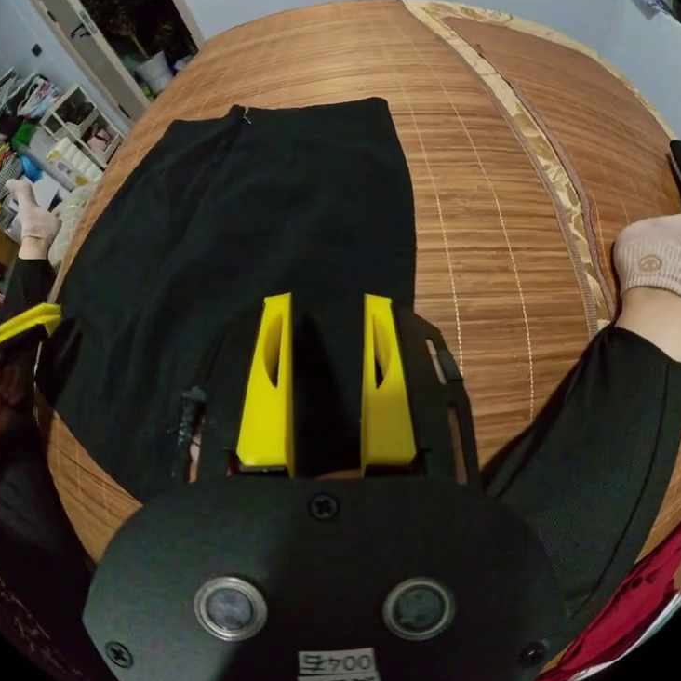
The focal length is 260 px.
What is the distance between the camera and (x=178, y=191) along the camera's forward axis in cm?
37.5

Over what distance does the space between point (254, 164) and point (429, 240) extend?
320 mm

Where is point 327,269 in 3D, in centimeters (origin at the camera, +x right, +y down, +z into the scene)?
(-1.5, -8.7, 30.8)

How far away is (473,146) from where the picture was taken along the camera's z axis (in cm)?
31.7

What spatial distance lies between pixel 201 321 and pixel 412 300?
0.893ft

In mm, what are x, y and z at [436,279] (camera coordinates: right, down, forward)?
(115, -70, 291)

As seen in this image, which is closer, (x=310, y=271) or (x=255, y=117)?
(x=310, y=271)

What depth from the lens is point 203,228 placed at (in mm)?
347

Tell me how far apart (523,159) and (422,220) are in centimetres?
24.2

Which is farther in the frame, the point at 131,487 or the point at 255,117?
the point at 255,117

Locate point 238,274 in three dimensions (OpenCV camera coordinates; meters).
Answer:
(-0.137, -0.086, 0.322)

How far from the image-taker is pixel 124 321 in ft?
1.10

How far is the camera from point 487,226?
291 millimetres

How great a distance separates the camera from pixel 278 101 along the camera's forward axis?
41.2cm

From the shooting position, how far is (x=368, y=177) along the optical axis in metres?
0.32

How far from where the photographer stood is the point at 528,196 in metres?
0.29

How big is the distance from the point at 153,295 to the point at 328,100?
507 mm

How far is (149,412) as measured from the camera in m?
0.31

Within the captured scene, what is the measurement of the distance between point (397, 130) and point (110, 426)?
69.5 cm

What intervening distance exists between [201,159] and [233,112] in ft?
0.52
